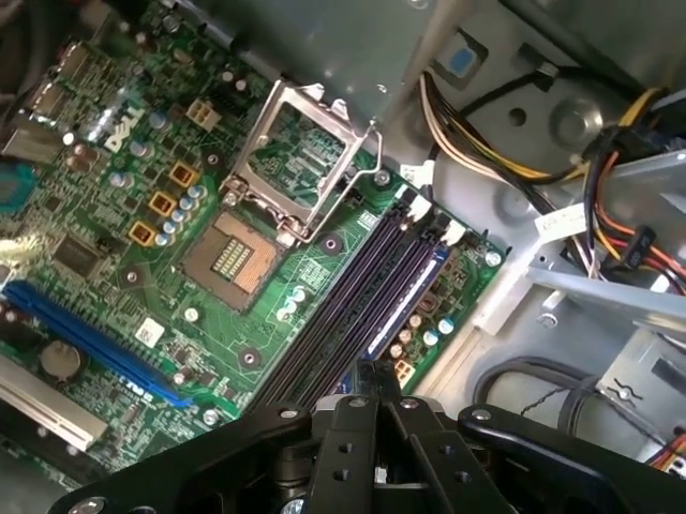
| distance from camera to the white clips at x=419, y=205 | 8.0 in. |
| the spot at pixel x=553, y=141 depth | 9.0 in. |
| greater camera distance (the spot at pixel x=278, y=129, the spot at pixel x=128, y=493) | The spot at pixel x=278, y=129. |
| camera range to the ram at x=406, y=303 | 8.0 in. |
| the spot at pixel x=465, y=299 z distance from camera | 8.9 in. |
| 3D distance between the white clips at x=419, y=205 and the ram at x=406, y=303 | 1.9 in. |
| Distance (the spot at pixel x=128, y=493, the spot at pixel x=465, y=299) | 7.2 in. |
